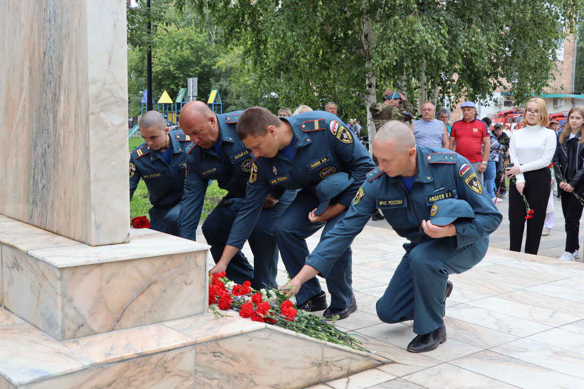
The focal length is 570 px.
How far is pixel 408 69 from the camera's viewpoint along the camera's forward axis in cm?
1162

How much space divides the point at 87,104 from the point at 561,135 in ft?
18.5

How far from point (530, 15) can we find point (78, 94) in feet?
44.4

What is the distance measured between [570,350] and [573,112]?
12.3 feet

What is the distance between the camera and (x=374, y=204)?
12.0 ft

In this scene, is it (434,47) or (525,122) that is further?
(434,47)

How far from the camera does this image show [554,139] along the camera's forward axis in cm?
648

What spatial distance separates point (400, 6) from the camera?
11.6 metres

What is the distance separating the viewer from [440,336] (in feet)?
12.1

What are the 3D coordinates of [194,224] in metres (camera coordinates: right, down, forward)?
(-0.71, 0.22, 4.20)

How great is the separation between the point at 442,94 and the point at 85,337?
15.6 metres

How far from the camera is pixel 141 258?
2770 mm

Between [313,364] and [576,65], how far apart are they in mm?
43433

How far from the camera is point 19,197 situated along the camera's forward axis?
3.68 m

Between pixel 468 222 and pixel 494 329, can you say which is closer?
pixel 468 222

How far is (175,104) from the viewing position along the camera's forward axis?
39344mm

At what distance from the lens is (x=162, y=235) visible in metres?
3.33

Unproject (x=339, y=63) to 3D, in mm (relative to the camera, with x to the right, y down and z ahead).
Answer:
(1109, -3023, 13195)

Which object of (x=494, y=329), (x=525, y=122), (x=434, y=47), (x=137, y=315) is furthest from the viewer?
(x=434, y=47)

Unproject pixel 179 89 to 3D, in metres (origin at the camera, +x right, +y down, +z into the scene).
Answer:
(-8.72, -8.19, 44.34)

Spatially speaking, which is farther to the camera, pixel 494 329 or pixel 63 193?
pixel 494 329

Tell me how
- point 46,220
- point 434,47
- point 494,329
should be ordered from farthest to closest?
point 434,47 > point 494,329 > point 46,220

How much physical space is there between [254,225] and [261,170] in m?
0.40
